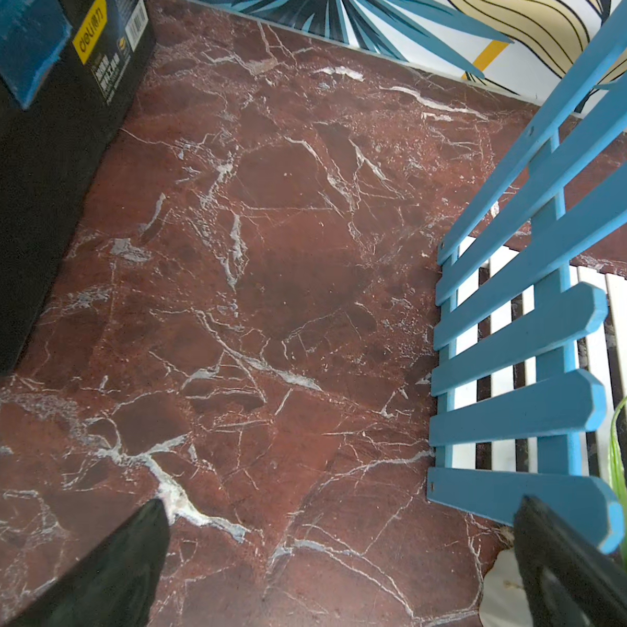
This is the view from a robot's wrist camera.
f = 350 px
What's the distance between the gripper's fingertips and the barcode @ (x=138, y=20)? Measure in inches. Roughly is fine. about 16 in
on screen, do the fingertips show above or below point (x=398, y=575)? above
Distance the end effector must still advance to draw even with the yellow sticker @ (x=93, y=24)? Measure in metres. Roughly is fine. about 0.25 m
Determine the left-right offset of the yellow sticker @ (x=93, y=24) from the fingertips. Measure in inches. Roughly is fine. left 7 in
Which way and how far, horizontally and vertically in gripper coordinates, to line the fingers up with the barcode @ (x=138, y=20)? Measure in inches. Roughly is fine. left 7 in; up 6 in
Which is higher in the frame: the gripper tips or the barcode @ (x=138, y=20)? the barcode @ (x=138, y=20)
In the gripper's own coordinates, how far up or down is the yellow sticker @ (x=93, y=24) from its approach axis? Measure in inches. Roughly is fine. up 6 in
